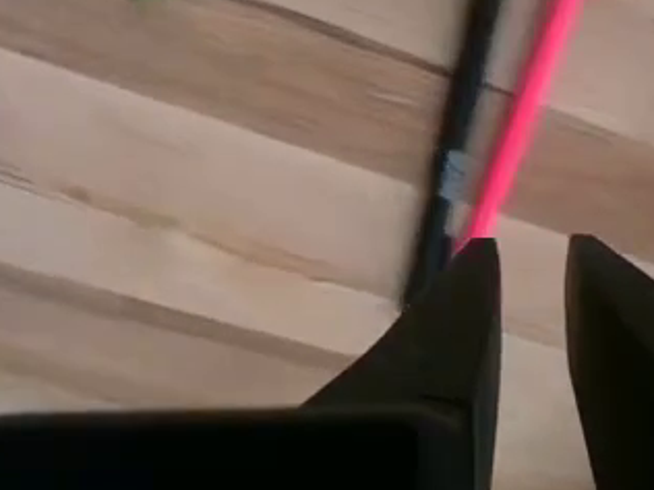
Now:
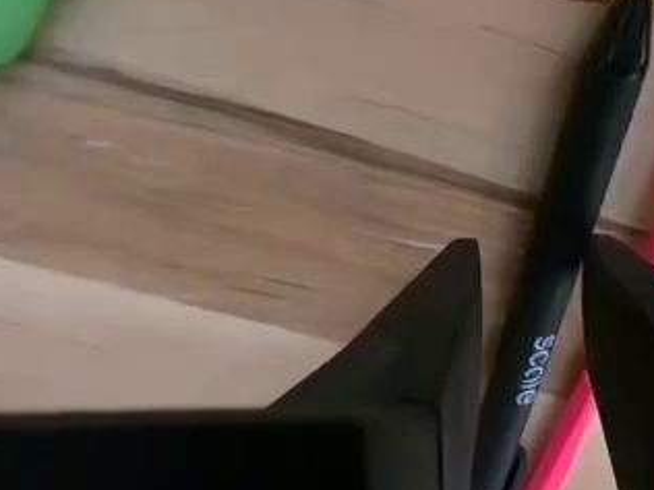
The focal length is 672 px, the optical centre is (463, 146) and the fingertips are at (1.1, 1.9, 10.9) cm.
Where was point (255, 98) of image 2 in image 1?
[289, 4]
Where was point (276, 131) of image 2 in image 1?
[299, 23]
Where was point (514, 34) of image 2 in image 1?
out of view
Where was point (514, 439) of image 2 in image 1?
[442, 229]
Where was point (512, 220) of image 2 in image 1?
[437, 83]
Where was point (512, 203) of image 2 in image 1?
[436, 73]
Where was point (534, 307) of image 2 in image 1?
[454, 131]
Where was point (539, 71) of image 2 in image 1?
out of view
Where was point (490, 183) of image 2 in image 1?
[423, 60]
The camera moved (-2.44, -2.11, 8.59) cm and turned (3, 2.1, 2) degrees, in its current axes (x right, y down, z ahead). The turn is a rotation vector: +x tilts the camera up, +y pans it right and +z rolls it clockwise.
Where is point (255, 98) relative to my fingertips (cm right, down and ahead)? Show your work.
Same point in image 1: (289, 4)
Lens distortion: small
With the camera's turn undone = (289, 4) rotated by (-3, -2.1, -2) degrees = (260, 46)
Disparity in y = 46 - 98 = -52 px
Pixels from centre = 46 - 146 = -100 px
Depth = (focal length × move down - pixels from centre × move ahead) / disparity = (672 × (-2.11) - (-100) × 8.59) / (-52) = (-1417.92 - (-859)) / (-52) = -558.92 / (-52) = 10.7 cm
Right of the camera = (x - centre x) × depth / focal length = (255 - 463) × 10.7 / 672 = -3.3 cm
Down from the camera = (y - centre y) × depth / focal length = (98 - 146) × 10.7 / 672 = -0.8 cm
Offset = (right, down, depth) - fingertips = (-3.3, -0.8, 10.7) - (1.1, 1.9, 10.9) = (-4.4, -2.7, -0.2) cm
Between the fingers? no
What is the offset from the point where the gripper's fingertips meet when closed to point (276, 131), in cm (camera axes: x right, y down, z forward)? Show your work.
Same point in image 1: (299, 23)
Lens distortion: small
With the camera's turn undone = (299, 23) rotated by (-3, -2.1, -2) degrees = (270, 64)
Disparity in y = 64 - 131 = -67 px
Pixels from centre = 64 - 146 = -82 px
Depth = (focal length × move down - pixels from centre × move ahead) / disparity = (672 × (-2.11) - (-82) × 8.59) / (-67) = (-1417.92 - (-704.38)) / (-67) = -713.54 / (-67) = 10.6 cm
Right of the camera = (x - centre x) × depth / focal length = (276 - 463) × 10.6 / 672 = -2.9 cm
Down from the camera = (y - centre y) × depth / focal length = (131 - 146) × 10.6 / 672 = -0.2 cm
Offset = (right, down, depth) - fingertips = (-2.9, -0.2, 10.6) - (1.1, 1.9, 10.9) = (-4.0, -2.1, -0.3) cm
Between the fingers? no
